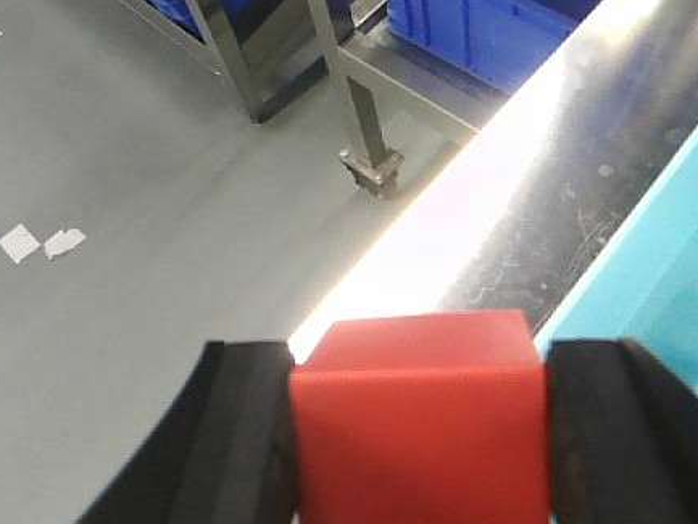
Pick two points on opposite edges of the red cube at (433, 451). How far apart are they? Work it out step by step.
True span ~ 3.2 cm
Opposite edges: (298, 455), (546, 449)
Span in pixels = sqrt((546 - 298)**2 + (455 - 449)**2) = 248 px
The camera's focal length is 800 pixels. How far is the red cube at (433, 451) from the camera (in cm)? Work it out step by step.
Depth = focal length * true span / span in pixels = 800 * 3.2 / 248 = 10.3 cm
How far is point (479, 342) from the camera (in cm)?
11.4
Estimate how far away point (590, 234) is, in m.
0.420
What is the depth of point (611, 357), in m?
0.105
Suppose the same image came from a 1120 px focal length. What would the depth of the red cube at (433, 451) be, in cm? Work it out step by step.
Depth = focal length * true span / span in pixels = 1120 * 3.2 / 248 = 14.5 cm
